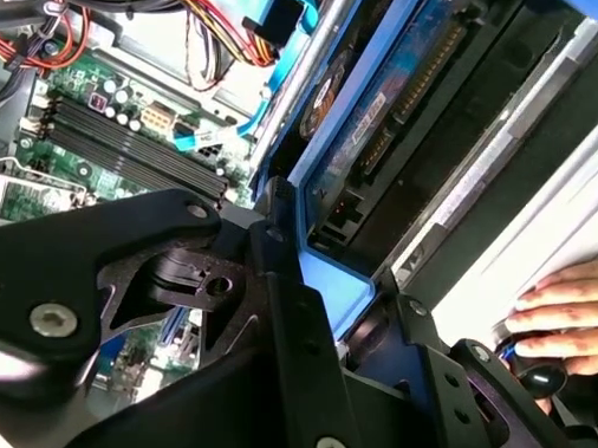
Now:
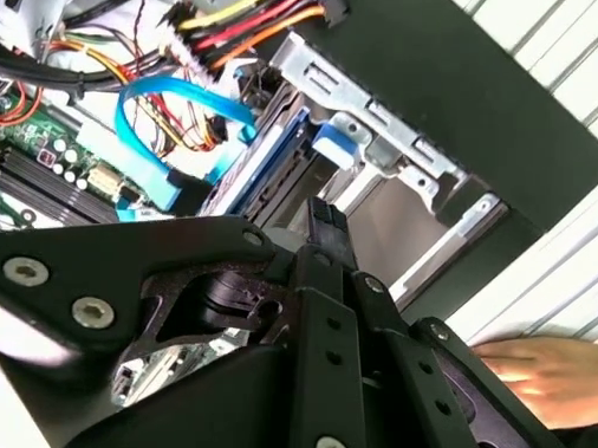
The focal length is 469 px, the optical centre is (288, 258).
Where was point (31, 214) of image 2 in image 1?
[86, 167]
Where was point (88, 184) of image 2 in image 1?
[141, 126]
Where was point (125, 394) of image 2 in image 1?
[194, 353]
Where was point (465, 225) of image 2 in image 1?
[577, 44]
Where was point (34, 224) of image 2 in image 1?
[90, 178]
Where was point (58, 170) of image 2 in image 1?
[110, 114]
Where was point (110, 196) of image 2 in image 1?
[164, 137]
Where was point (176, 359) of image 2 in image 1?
hidden
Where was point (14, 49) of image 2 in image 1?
out of view
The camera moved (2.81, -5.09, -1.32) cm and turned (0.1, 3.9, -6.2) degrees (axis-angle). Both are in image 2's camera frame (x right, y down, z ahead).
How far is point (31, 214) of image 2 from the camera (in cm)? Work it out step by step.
In image 1: (86, 167)
Lens distortion: small
Without the rotation = (86, 167) rotated by (-0.1, -3.9, 6.2) degrees = (59, 141)
Parallax in y = 141 − 214 = -73 px
Pixels from centre = 141 − 258 = -117 px
Depth = (focal length × move down − pixels from centre × move ahead) / parallax = (469 × (-5.09) − (-117) × (-1.32)) / (-73) = (-2387.21 − 154.44) / (-73) = -2541.65 / (-73) = 34.8 cm
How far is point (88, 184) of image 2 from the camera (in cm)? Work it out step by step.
In image 1: (141, 126)
Lens distortion: small
Without the rotation = (141, 126) rotated by (-0.1, -3.9, 6.2) degrees = (121, 107)
Parallax in y = 107 − 184 = -77 px
Pixels from centre = 107 − 258 = -151 px
Depth = (focal length × move down − pixels from centre × move ahead) / parallax = (469 × (-5.09) − (-151) × (-1.32)) / (-77) = (-2387.21 − 199.32) / (-77) = -2586.53 / (-77) = 33.6 cm
